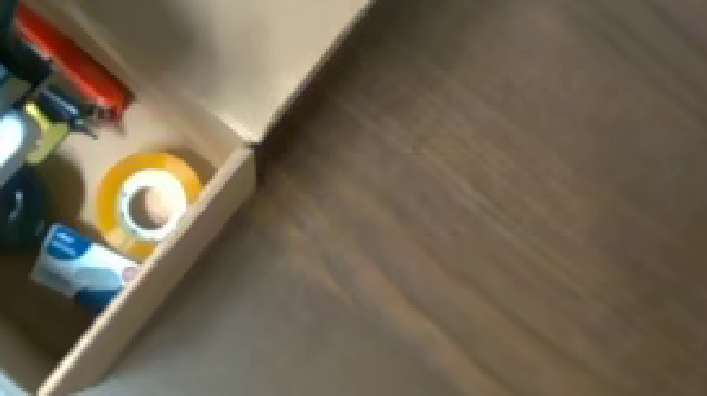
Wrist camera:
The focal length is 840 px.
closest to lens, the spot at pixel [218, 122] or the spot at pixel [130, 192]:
the spot at pixel [218, 122]
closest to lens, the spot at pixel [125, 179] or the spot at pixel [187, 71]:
the spot at pixel [187, 71]
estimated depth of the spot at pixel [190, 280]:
42.8 cm
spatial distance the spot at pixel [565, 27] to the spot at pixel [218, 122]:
21.7 cm
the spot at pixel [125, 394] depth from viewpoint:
41.5 cm
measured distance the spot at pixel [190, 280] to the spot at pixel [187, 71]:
13.0 cm
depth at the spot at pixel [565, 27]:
46.9 cm
